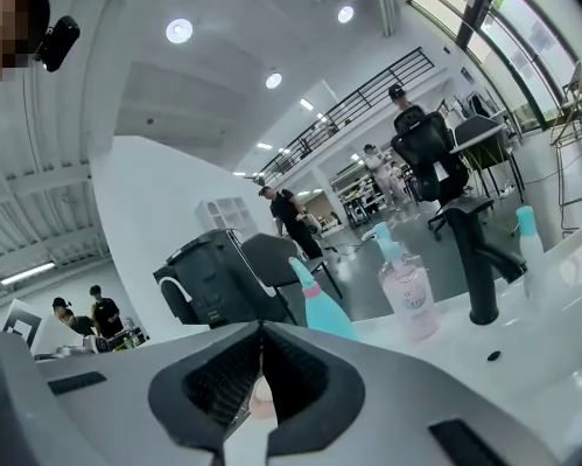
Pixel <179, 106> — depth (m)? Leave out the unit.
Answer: 4.09
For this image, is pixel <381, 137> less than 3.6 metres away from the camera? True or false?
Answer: False.
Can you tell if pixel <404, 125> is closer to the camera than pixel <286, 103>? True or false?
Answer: True.
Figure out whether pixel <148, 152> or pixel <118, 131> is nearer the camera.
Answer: pixel <148, 152>
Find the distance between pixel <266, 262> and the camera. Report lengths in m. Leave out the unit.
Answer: 1.21
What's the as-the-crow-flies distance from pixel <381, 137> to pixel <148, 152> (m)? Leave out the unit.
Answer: 6.12
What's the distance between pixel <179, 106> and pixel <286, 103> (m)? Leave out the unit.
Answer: 3.62
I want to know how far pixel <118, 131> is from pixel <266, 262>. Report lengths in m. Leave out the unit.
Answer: 6.08
